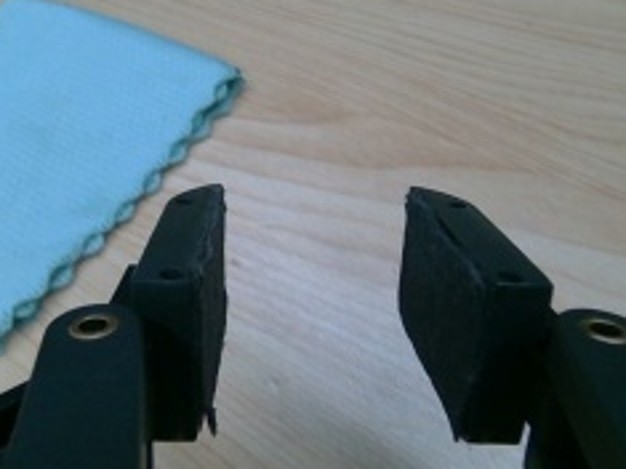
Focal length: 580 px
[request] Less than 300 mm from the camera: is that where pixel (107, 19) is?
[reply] Yes.
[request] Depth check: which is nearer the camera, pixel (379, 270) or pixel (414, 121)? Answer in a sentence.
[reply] Comparing pixel (379, 270) and pixel (414, 121), the smaller distance from the camera belongs to pixel (379, 270).
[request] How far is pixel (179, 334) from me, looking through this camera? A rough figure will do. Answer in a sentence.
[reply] From the viewpoint of this photo, pixel (179, 334) is 75 mm away.
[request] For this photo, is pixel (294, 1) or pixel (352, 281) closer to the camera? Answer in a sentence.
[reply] Of pixel (352, 281) and pixel (294, 1), the one nearer the lens is pixel (352, 281).
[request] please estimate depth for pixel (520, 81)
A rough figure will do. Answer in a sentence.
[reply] Measured from the camera, pixel (520, 81) is 203 mm away.
